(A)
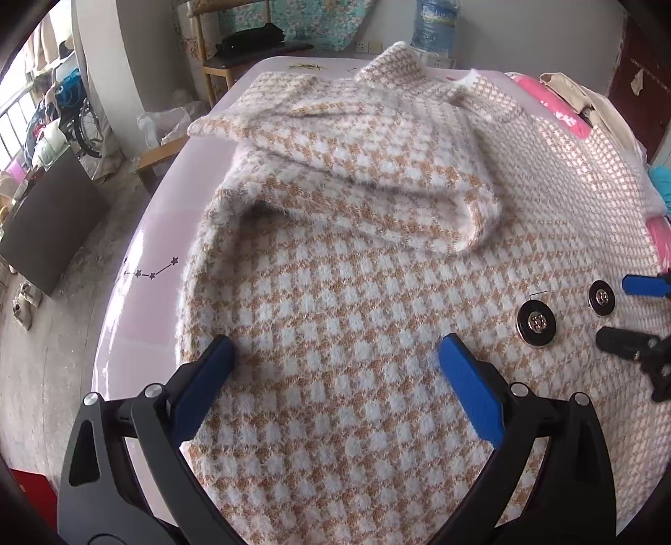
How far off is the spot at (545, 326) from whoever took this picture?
4 in.

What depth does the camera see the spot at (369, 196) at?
5 in.

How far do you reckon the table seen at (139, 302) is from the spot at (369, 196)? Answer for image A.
6 in.

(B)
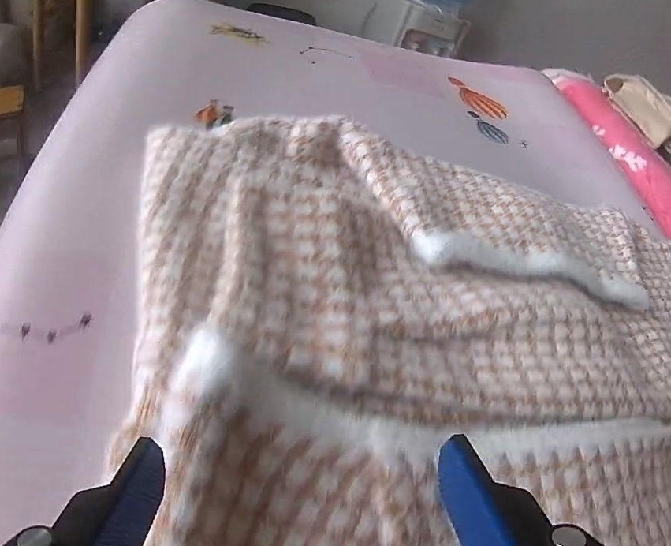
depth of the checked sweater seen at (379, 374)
8 in.

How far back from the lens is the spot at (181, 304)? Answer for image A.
4 in.

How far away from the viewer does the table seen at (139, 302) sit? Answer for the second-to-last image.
5 in.

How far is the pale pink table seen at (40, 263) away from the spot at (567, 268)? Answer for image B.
12 in.

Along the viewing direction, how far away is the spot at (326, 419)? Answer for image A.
4 in.

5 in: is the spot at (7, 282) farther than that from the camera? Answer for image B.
Yes.

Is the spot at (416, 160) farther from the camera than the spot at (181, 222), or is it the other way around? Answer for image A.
The spot at (181, 222).

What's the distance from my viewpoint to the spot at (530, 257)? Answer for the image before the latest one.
5 in.

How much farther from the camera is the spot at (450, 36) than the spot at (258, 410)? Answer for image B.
54 in.

